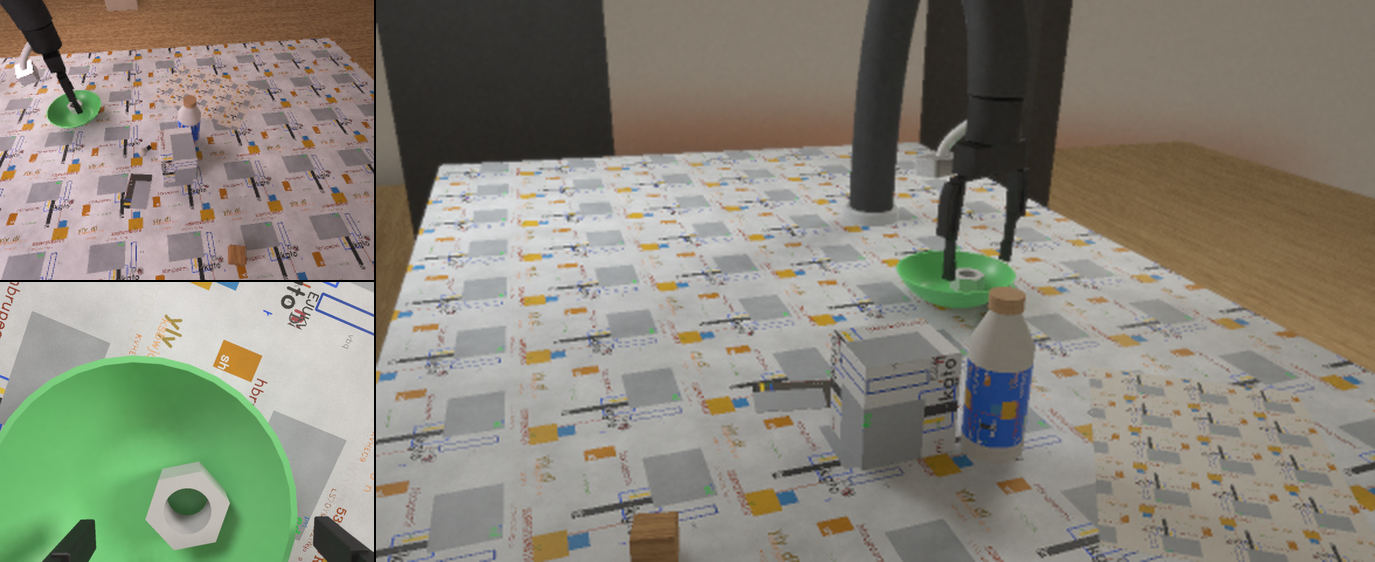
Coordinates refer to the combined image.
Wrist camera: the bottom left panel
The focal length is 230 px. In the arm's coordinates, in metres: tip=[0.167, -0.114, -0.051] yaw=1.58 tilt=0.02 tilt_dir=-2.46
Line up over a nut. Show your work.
Nut: pixel (190, 525)
Where the gripper would land: (201, 506)
Offset right in the picture ≈ -0.007 m
Offset up in the picture ≈ -0.004 m
Picture right, in the arm's axes = (cos(yaw), sin(yaw)) = (cos(1.58), sin(1.58)) = (-0.009, 1.000)
Picture up, in the arm's axes = (-sin(yaw), cos(yaw)) = (-1.000, -0.009)
Move = offset right * picture right + offset up * picture up = -0.007 * (-0.009, 1.000) + (-0.004) * (-1.000, -0.009) = (0.004, -0.007) m
New position = tip + move = (0.167, -0.114) + (0.004, -0.007) = (0.171, -0.121) m
Length of the move = sqrt(0.004^2 + (-0.007)^2) = 0.008 m
Lined up already (within 0.02 m)? 0.008 < 0.02, so yes
